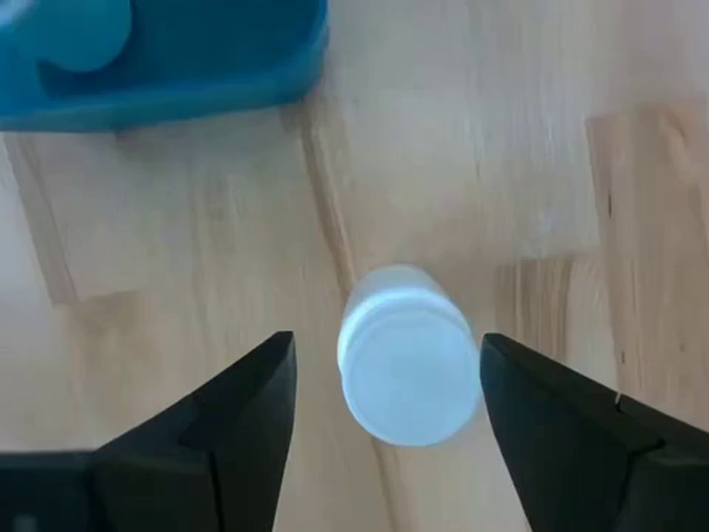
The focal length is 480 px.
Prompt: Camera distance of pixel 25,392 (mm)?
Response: Roughly 199 mm

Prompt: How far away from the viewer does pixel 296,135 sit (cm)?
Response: Roughly 18.1 cm

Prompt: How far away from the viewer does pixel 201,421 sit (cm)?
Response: Roughly 6.5 cm

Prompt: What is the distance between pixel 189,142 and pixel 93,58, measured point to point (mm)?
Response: Roughly 44 mm

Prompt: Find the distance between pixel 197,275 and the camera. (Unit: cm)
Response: Roughly 19.0 cm

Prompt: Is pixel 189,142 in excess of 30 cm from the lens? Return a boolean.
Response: False

